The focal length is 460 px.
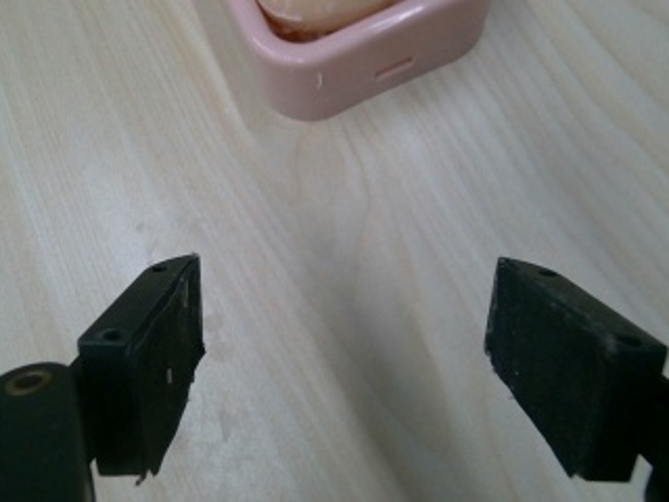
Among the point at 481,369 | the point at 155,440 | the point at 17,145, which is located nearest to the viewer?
the point at 155,440

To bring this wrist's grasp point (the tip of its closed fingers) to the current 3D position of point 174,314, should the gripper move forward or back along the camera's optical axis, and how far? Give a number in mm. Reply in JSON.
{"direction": "back", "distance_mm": 34}

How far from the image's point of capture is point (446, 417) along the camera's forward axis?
0.15m

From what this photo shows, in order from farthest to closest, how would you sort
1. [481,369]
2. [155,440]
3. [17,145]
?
1. [17,145]
2. [481,369]
3. [155,440]

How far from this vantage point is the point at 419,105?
0.17 meters

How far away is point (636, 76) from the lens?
0.535 feet

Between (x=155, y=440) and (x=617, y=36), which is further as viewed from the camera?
(x=617, y=36)

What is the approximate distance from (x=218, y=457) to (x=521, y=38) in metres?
0.18

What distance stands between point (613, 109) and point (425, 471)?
5.36 inches

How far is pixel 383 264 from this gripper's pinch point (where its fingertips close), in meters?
0.05

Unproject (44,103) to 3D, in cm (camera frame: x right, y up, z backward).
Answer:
(-11.6, 5.9, -17.3)

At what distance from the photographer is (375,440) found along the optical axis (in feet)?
0.48

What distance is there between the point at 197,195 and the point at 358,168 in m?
0.06

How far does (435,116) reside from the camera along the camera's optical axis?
0.16 m

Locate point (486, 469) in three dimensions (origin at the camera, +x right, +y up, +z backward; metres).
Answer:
(0.047, -0.068, -0.145)

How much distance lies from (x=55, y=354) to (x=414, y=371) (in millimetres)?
127

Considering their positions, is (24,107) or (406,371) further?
(24,107)

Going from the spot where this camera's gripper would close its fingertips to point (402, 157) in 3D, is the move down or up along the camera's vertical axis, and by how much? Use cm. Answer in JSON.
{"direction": "up", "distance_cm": 3.9}

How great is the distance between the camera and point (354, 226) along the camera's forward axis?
0.16 metres

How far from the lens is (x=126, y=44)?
17.5 cm

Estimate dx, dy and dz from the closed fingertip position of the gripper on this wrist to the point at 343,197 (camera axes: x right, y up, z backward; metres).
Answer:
(0.003, 0.025, -0.047)

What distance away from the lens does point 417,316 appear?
0.15 metres

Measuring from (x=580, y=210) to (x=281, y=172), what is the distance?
0.10 metres

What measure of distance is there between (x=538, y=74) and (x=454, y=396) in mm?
115

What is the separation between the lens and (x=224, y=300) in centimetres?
15.6

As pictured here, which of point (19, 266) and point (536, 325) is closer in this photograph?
point (536, 325)

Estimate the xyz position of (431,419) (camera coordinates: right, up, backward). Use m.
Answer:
(0.031, -0.054, -0.147)
